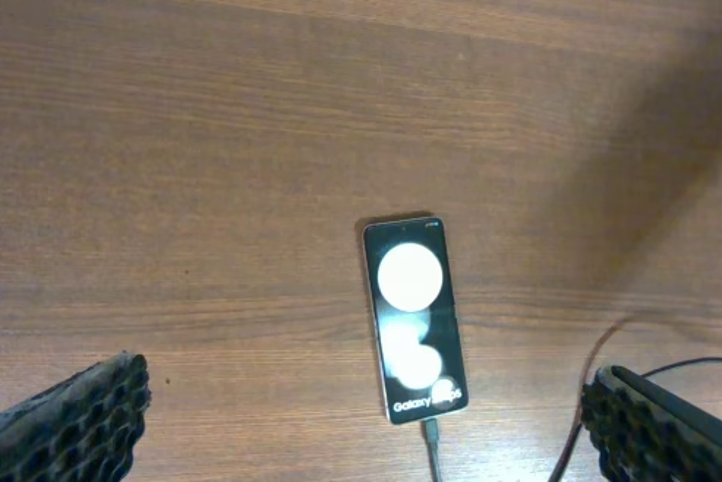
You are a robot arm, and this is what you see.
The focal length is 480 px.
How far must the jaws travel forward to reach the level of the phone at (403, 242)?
About 28.2 cm
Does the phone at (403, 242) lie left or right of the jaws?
Right
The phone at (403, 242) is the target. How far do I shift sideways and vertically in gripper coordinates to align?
2.2 cm to the right; 12.3 cm down
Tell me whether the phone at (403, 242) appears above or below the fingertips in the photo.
Above
